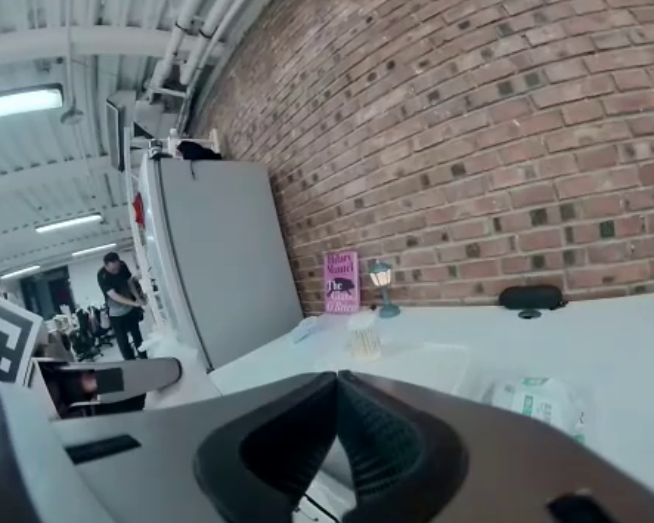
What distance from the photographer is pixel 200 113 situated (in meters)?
1.736

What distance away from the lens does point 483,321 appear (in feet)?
1.608

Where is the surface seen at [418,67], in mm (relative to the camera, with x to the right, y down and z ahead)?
(279, -606, 534)

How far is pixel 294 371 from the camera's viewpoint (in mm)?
523

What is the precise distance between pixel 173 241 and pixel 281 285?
500 mm

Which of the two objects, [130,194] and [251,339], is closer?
[251,339]

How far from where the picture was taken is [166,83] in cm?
129.9

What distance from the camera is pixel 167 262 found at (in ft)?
2.284

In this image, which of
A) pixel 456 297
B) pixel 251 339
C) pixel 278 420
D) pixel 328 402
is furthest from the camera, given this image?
pixel 251 339

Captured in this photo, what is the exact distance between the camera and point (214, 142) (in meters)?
1.360

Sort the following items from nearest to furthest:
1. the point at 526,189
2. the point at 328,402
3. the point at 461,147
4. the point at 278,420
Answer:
the point at 278,420
the point at 328,402
the point at 526,189
the point at 461,147

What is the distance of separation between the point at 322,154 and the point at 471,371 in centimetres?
88.5

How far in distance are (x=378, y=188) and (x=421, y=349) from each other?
56.5 centimetres

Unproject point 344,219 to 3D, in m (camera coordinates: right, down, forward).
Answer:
(0.070, -0.167, 0.873)

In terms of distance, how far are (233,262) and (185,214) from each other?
265 millimetres

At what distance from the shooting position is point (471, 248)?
0.577 meters

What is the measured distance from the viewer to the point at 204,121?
1681mm

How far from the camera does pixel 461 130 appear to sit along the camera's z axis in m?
0.516

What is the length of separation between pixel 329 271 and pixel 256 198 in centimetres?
47.9

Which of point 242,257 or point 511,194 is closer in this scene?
point 511,194

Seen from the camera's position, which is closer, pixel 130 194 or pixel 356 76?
pixel 356 76

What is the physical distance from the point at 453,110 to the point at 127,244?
5447 mm

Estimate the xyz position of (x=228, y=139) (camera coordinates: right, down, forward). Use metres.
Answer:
(-0.706, -0.865, 1.408)
